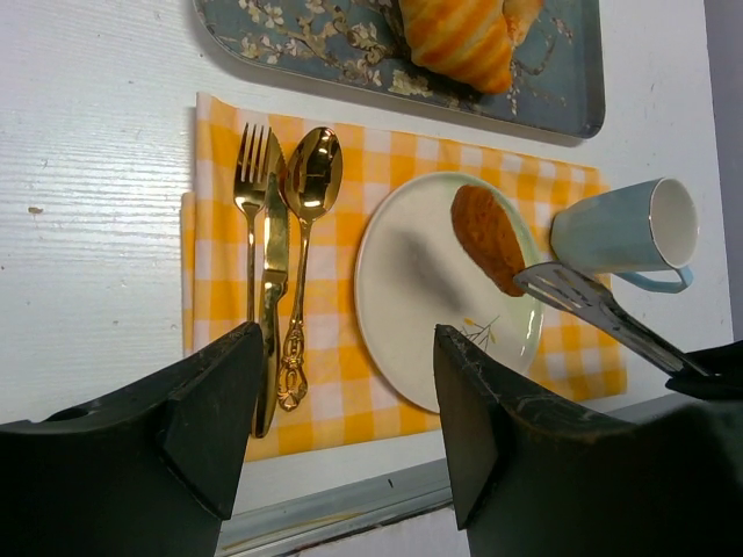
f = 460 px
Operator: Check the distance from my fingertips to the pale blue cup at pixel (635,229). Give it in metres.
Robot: 0.350 metres
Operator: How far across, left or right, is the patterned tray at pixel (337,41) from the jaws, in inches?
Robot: left: 0.7 inches
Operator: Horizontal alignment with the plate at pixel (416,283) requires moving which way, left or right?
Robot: right
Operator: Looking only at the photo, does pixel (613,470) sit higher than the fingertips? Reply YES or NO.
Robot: NO
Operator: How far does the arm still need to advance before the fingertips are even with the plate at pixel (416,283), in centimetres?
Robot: 16.2 centimetres
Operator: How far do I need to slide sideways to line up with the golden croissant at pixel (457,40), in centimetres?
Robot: right: 7.8 centimetres
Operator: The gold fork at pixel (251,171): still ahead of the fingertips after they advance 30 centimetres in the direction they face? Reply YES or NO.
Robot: NO
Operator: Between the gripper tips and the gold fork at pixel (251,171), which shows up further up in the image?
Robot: the gold fork at pixel (251,171)
